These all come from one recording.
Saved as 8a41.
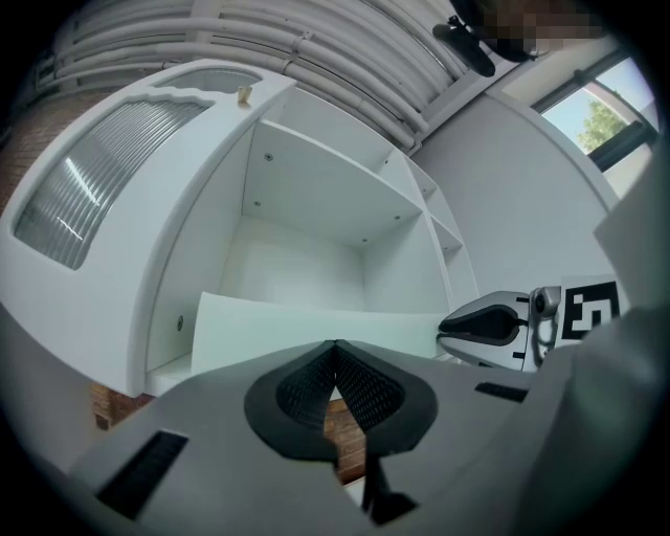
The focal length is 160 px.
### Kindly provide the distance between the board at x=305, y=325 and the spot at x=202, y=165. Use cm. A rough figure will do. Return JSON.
{"answer_cm": 16}

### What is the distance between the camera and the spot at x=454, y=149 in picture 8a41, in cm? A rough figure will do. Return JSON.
{"answer_cm": 85}

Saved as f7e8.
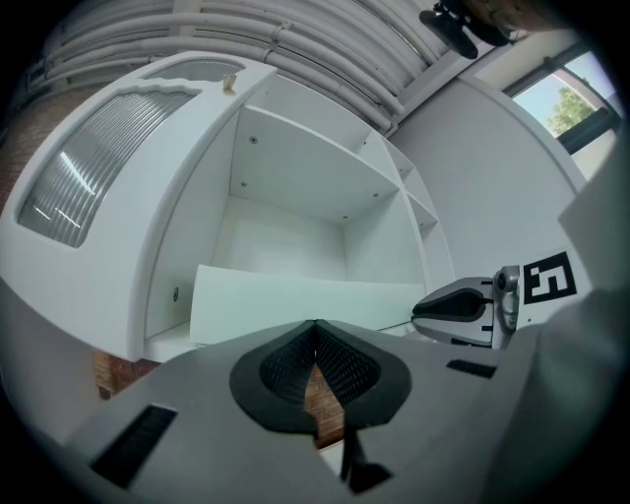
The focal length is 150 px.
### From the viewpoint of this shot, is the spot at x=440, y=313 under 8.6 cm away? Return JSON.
{"answer": false}

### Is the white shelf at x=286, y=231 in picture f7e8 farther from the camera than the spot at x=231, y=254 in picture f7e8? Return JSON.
{"answer": true}

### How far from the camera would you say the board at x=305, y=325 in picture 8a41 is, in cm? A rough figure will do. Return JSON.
{"answer_cm": 12}

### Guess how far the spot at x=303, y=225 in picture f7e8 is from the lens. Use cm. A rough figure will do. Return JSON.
{"answer_cm": 45}

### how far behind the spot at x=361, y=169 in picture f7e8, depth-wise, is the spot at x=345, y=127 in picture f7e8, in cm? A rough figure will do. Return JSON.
{"answer_cm": 16}

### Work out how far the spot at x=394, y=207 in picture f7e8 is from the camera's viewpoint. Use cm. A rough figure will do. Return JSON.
{"answer_cm": 35}

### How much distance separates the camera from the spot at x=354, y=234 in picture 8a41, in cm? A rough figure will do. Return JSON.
{"answer_cm": 46}

